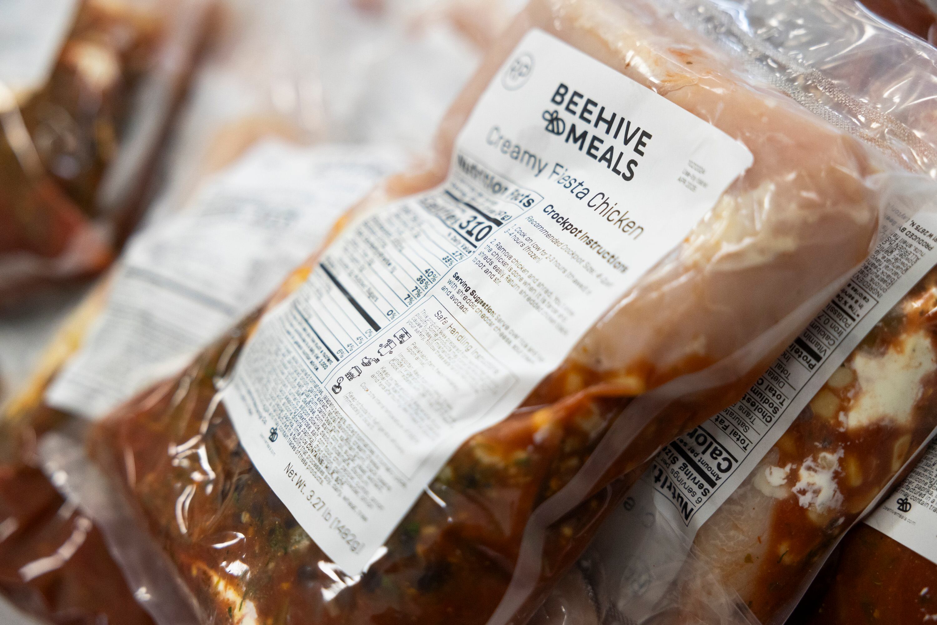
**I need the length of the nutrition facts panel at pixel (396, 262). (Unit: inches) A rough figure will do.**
Approx. 3 inches.

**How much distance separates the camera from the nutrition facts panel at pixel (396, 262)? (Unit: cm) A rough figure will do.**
Approx. 21 centimetres.

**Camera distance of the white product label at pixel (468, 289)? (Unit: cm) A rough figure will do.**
Approx. 20 centimetres.

